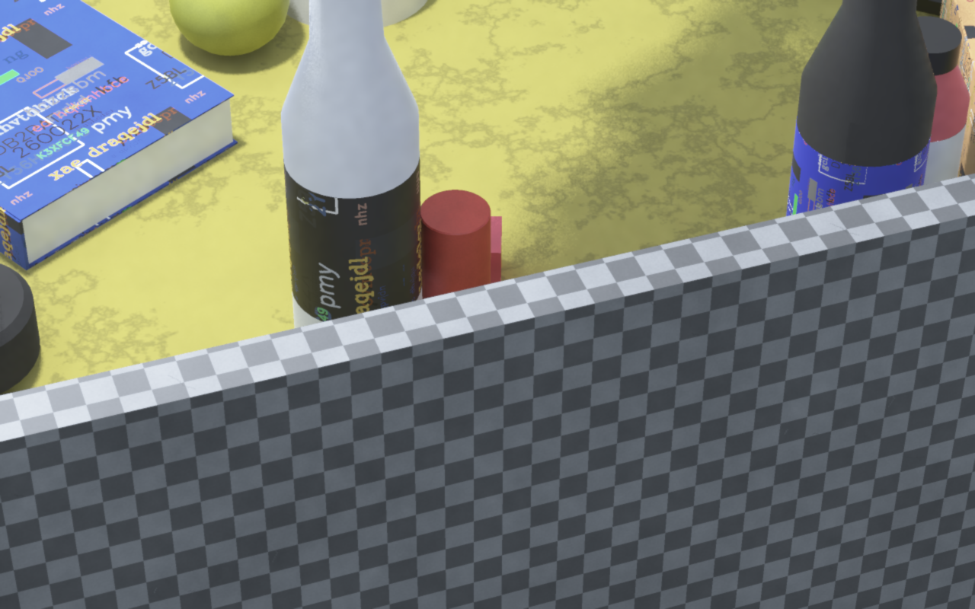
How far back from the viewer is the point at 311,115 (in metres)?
1.067

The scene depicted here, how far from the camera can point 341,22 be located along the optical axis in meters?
1.041

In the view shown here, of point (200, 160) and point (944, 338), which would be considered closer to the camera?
point (944, 338)

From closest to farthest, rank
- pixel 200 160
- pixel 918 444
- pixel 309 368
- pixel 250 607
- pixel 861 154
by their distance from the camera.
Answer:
pixel 309 368
pixel 250 607
pixel 918 444
pixel 861 154
pixel 200 160

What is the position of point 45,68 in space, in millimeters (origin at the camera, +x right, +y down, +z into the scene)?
(-228, -122, 1295)

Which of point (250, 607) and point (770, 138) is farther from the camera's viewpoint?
point (770, 138)

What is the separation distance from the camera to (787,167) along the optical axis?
50.66 inches

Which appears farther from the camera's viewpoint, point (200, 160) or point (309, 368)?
point (200, 160)

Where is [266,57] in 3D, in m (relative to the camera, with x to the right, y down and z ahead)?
(-0.120, -0.134, 1.356)

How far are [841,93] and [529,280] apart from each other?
0.316 metres

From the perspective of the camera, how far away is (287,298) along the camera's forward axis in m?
1.209

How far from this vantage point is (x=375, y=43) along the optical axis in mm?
1055

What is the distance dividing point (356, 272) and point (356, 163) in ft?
0.203

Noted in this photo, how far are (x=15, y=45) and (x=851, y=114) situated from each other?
1.523 feet

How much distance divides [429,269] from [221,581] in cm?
34.8

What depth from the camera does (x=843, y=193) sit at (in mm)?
1115

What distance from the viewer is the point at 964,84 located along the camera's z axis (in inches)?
47.07

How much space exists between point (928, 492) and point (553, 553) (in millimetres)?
150

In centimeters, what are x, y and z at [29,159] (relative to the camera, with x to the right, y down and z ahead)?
(-22.6, -7.2, 123.8)

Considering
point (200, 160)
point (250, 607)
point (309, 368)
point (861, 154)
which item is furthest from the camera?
point (200, 160)

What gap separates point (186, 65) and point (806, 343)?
533mm

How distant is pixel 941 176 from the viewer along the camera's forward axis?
1209 mm

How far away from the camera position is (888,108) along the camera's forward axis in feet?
3.558
